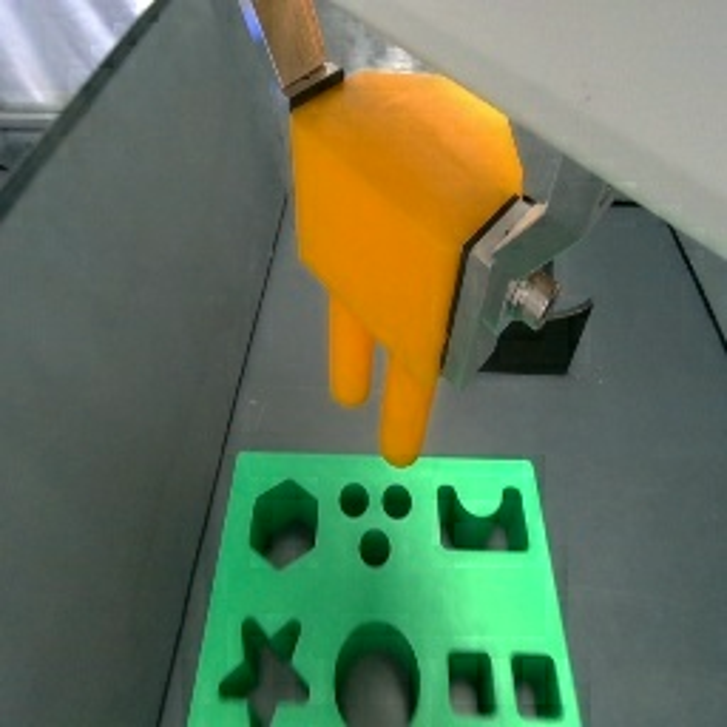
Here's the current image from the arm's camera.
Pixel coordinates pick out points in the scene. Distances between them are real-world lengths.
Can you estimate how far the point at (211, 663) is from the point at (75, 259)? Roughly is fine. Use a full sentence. The real-world distance between the point at (75, 259) and the point at (211, 663) is approximately 25 cm.
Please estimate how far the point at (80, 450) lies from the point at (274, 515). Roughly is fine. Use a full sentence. Going straight from the point at (80, 450) to the point at (274, 515) covers 14 cm.
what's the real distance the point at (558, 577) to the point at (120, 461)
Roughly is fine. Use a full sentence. From the point at (558, 577) to the point at (120, 461) it is 34 cm.
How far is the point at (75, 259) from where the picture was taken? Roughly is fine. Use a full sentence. The point at (75, 259) appears at a camera distance of 35 cm.
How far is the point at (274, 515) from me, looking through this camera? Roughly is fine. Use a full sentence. From where the picture was taken, the point at (274, 515) is about 36 cm away.
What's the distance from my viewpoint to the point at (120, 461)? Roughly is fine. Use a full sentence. Looking through the camera, the point at (120, 461) is about 33 cm away.
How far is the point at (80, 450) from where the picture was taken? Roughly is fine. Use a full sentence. The point at (80, 450) is at a depth of 31 cm.
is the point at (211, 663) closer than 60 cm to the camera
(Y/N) Y
